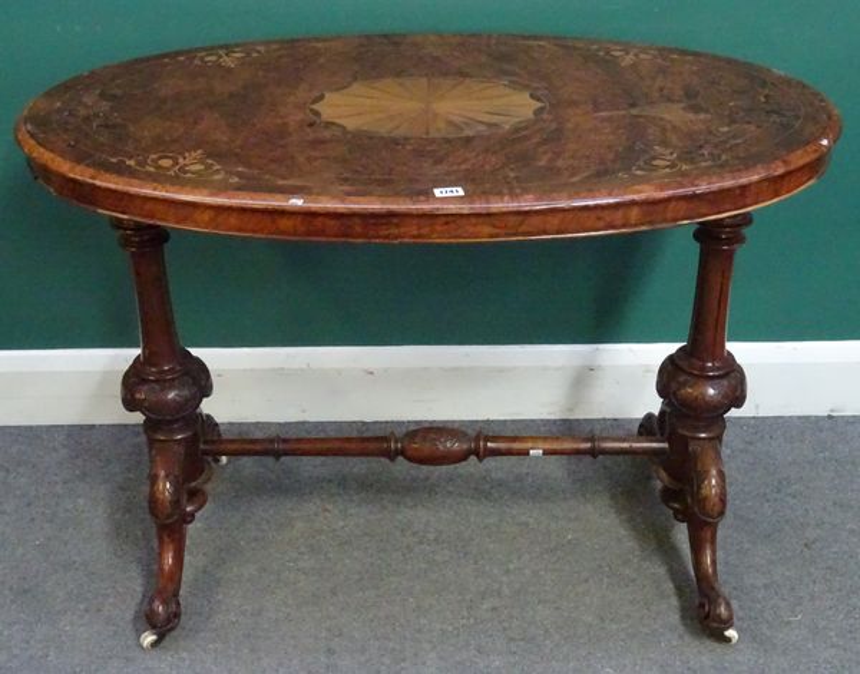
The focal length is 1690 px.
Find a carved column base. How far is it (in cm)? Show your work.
Location: (697, 465)
Edge pixels: (685, 347), (711, 634)
Span in pixels = √((711 − 685)² + (634 − 347)²) = 288 px
Actual span ≈ 42.9 cm
Depth = focal length × actual span ÷ span in pixels = 1690 × 42.9 ÷ 288 = 251.7 cm
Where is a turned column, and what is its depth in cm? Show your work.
Location: (164, 420)
Edge pixels: (152, 225), (175, 627)
Span in pixels = √((175 − 152)² + (627 − 225)²) = 403 px
Actual span ≈ 59.7 cm
Depth = focal length × actual span ÷ span in pixels = 1690 × 59.7 ÷ 403 = 250.4 cm
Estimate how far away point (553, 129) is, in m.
2.214
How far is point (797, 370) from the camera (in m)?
2.986
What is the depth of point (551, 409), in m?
3.029
